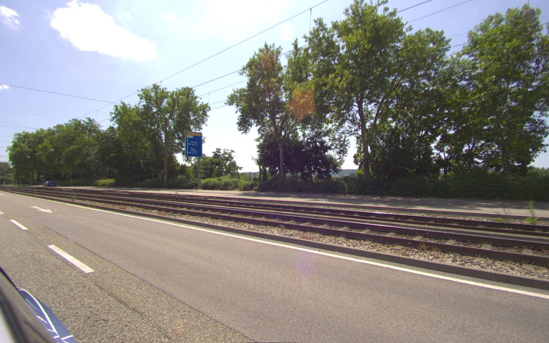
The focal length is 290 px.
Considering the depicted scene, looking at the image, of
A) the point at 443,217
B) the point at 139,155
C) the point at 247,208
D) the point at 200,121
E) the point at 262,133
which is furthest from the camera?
the point at 139,155

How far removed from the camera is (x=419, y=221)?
864cm

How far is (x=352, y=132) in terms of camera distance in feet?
93.5

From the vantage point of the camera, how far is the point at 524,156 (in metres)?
18.8

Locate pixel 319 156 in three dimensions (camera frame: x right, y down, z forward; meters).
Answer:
(5.21, -1.43, 29.95)

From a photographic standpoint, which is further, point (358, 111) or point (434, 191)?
point (358, 111)

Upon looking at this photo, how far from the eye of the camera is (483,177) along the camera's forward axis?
20317 millimetres

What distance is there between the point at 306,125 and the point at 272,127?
177 inches

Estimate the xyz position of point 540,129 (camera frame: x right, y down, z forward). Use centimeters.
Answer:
(1696, -249, 1791)

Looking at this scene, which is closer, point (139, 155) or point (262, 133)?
point (262, 133)

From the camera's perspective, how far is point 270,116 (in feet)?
99.6

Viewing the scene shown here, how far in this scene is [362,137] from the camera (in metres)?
26.0

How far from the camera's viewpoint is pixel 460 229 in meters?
7.43

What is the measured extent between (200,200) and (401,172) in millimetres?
16449

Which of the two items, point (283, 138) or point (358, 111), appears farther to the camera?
point (283, 138)

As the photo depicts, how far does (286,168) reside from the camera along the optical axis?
34.8m

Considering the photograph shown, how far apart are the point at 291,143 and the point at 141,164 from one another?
105 ft

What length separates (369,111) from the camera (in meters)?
30.9

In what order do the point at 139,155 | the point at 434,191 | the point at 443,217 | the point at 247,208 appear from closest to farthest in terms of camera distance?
the point at 443,217 → the point at 247,208 → the point at 434,191 → the point at 139,155

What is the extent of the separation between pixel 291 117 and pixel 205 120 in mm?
28256

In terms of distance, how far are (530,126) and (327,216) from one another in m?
17.2

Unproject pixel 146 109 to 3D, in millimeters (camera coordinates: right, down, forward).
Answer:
(-20037, -9592, 46202)

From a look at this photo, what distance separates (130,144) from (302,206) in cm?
3863
